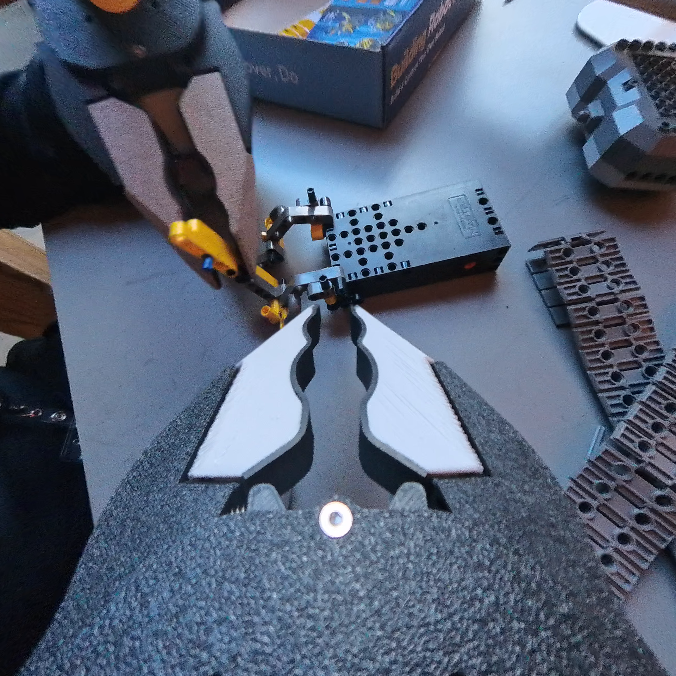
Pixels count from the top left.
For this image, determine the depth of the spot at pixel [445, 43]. 27.8 cm
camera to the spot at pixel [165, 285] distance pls 22.6 cm
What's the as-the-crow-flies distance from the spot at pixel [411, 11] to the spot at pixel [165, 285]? 27.5 cm
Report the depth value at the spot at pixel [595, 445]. 14.0 cm
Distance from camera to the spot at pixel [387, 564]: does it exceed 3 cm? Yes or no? yes
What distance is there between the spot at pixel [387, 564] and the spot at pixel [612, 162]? 24.6 cm
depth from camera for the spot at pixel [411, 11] 20.8 cm
